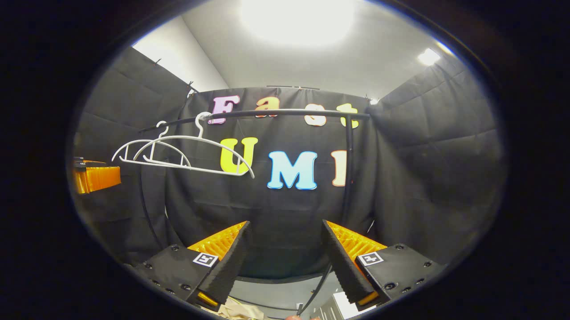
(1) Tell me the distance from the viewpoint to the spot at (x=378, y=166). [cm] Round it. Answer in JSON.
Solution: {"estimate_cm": 93}
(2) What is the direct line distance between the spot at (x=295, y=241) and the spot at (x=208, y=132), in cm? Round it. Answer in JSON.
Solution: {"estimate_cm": 120}
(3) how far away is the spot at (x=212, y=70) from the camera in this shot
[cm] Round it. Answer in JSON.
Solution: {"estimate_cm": 183}
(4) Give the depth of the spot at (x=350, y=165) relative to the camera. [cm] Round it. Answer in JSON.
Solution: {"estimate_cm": 31}
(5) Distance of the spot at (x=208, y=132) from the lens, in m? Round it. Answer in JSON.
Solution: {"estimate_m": 1.04}
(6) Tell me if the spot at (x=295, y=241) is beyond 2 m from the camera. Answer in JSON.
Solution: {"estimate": false}
